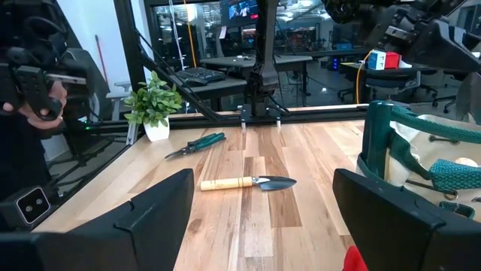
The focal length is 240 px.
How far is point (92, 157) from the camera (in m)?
0.605
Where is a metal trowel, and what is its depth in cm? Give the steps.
Pixel: (269, 183)
Edge pixels: (200, 184), (294, 183)
Size in the image = sqrt((294 - 200)^2 + (184 - 183)^2) = 94 px
Actual size: about 16.8 cm
Depth = focal length * actual size / size in the image = 240 * 16.8 / 94 = 42.9 cm
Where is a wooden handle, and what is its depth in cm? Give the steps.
Pixel: (234, 183)
Edge pixels: (200, 186), (252, 181)
Size in the image = sqrt((252 - 200)^2 + (186 - 181)^2) = 52 px
Actual size: about 9.2 cm
Depth = focal length * actual size / size in the image = 240 * 9.2 / 52 = 42.5 cm
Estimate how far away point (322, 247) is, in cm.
30.1
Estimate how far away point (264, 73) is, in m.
0.681
